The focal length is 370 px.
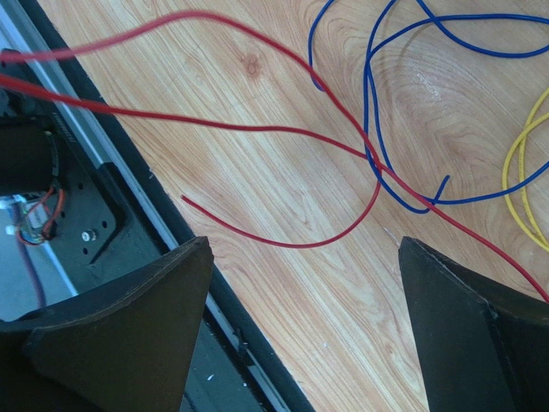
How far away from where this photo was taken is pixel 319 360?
0.23 meters

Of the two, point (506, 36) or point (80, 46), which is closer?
point (506, 36)

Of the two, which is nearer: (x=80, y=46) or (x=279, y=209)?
(x=279, y=209)

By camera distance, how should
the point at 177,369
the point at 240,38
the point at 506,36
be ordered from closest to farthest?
the point at 177,369 → the point at 506,36 → the point at 240,38

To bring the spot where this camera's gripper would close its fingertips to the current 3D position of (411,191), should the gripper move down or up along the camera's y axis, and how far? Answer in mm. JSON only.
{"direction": "up", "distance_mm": 24}

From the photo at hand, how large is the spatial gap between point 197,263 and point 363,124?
4.53 inches

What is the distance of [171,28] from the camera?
25.4 centimetres

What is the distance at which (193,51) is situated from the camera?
0.812 ft

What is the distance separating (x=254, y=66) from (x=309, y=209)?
9.2 cm

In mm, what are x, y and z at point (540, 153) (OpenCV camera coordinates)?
(118, -24, 153)

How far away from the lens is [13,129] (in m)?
0.30

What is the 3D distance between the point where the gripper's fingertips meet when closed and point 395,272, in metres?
0.08

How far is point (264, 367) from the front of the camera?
0.28 m

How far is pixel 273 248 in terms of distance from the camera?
0.785 feet

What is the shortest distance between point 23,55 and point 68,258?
0.18 meters

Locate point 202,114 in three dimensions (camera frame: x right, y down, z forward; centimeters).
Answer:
(-4.7, -6.2, 25.2)

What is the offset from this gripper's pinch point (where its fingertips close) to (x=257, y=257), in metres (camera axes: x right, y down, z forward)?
(-0.023, 0.018, 0.098)

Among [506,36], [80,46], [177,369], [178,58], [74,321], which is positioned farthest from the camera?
[80,46]

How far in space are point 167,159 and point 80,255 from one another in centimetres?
13.4

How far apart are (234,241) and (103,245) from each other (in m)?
0.13

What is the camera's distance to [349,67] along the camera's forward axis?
193 millimetres

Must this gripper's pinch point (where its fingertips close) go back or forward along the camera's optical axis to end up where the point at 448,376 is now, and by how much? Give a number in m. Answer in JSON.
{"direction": "back", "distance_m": 0.055}

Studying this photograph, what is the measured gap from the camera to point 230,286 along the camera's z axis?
264mm

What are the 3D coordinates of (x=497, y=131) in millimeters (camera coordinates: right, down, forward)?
(103, -34, 161)

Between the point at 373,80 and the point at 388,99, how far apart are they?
13mm

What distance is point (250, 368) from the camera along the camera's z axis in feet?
0.92

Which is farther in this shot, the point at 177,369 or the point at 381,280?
the point at 381,280
